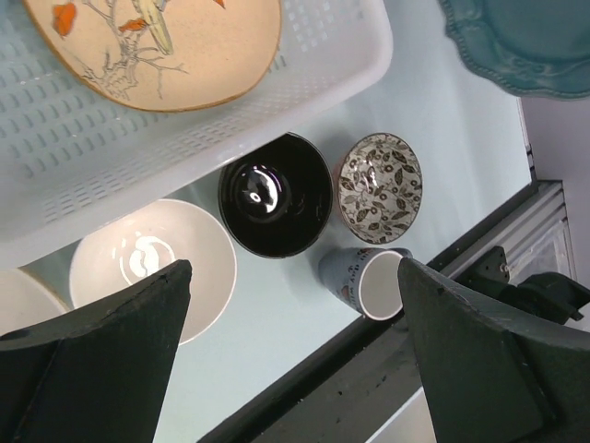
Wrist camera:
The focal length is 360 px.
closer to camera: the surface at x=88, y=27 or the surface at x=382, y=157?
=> the surface at x=88, y=27
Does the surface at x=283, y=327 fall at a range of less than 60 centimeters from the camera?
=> yes
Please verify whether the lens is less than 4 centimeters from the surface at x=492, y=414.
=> no
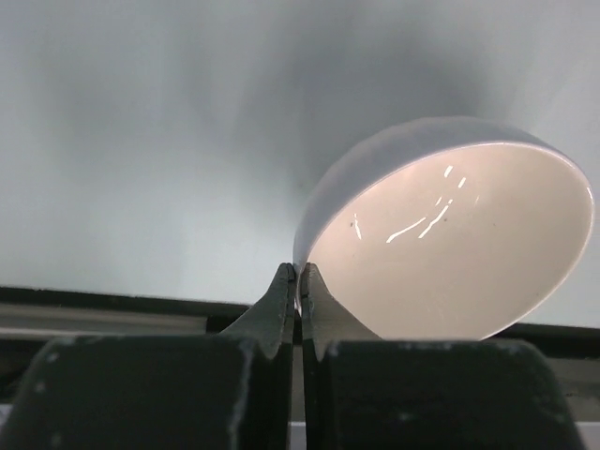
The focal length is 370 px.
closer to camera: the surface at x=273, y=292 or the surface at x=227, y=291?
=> the surface at x=273, y=292
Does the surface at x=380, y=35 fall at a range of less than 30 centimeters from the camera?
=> yes
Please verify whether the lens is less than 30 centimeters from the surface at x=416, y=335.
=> yes
